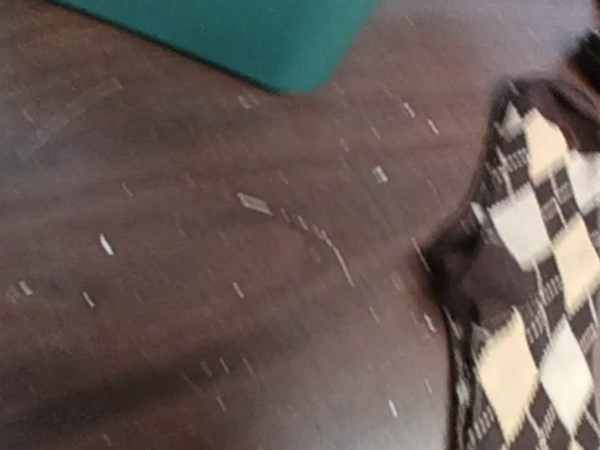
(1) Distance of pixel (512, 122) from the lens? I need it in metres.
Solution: 0.242 metres.
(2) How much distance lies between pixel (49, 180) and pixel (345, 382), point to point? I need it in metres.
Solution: 0.138 metres.
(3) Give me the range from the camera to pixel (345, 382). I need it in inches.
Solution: 6.7 inches.
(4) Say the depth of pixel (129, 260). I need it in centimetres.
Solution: 16.8 centimetres.
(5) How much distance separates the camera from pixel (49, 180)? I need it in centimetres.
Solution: 17.1 centimetres.
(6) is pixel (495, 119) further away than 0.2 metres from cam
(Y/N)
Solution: Y.
